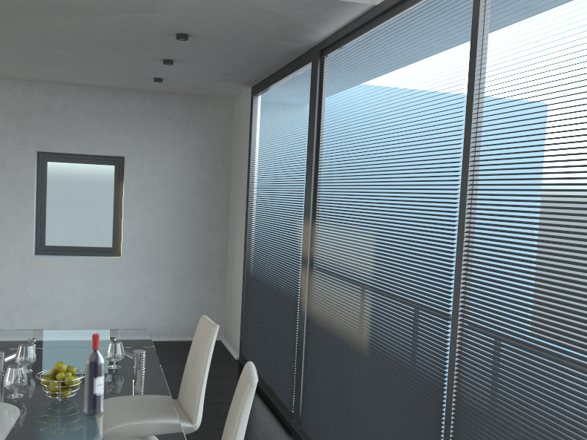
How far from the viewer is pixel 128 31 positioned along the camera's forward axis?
440 cm

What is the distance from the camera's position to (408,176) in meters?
3.13

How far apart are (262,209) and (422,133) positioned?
2.98 metres

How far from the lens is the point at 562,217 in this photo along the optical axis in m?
2.09

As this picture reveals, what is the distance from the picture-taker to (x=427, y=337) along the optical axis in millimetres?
2867

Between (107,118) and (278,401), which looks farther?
(107,118)

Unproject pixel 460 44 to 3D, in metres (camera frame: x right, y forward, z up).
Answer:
(0.68, 2.71, 0.71)

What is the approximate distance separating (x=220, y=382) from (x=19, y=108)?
348 centimetres

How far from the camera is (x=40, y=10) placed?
397cm

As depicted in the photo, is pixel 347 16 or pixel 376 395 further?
pixel 347 16

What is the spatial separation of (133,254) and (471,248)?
5.12 meters

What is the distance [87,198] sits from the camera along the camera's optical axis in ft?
23.4

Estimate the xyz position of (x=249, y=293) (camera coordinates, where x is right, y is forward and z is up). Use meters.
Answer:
(-0.41, 6.20, -0.70)

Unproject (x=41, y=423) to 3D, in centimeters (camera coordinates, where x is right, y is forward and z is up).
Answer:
(-97, 250, -79)

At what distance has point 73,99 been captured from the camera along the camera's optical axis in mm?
6826

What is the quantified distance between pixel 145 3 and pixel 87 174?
12.3 ft

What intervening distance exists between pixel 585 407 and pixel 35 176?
6149 mm

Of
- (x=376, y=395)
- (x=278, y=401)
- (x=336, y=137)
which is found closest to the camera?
(x=376, y=395)

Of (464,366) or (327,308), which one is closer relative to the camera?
(464,366)

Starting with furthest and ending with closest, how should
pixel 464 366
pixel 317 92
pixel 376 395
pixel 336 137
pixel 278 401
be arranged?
pixel 278 401, pixel 317 92, pixel 336 137, pixel 376 395, pixel 464 366

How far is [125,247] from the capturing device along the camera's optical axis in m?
7.05

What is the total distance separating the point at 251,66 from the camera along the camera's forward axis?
541 centimetres

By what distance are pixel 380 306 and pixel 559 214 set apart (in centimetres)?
146
